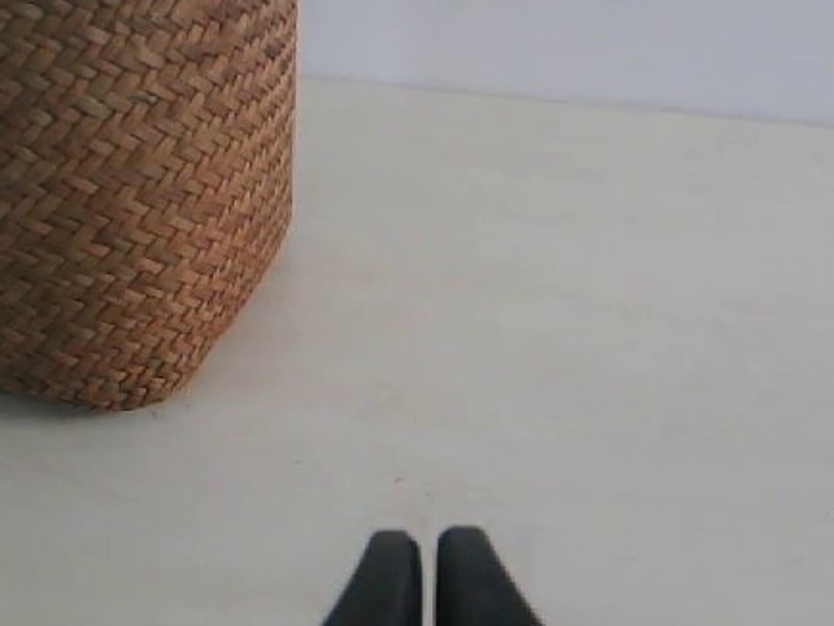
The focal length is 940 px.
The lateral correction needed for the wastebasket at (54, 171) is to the left.
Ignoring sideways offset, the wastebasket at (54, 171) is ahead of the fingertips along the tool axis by 7.8 in.
